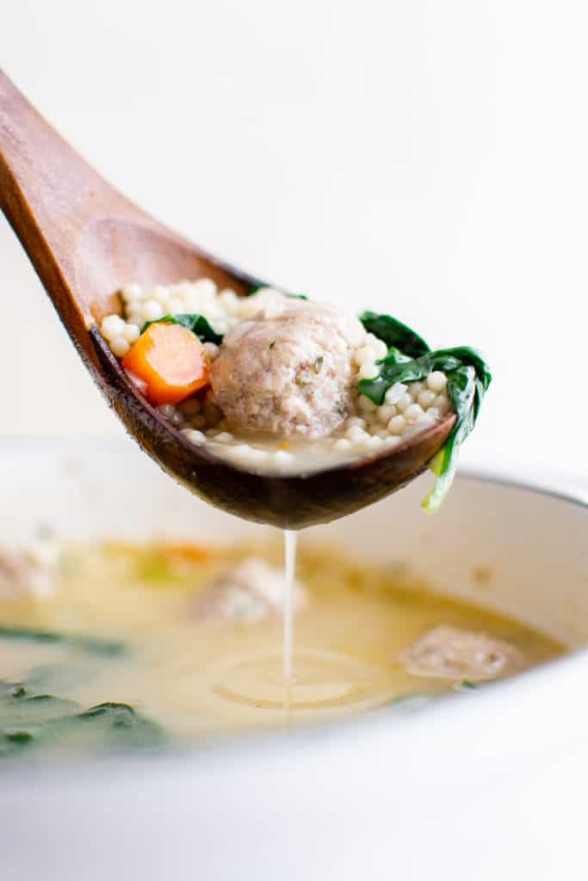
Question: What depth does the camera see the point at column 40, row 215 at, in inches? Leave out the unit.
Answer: 13.7

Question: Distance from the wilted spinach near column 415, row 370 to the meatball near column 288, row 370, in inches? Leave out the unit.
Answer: 1.2

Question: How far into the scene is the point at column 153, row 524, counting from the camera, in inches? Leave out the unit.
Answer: 18.3

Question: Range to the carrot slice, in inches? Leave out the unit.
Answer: 12.9

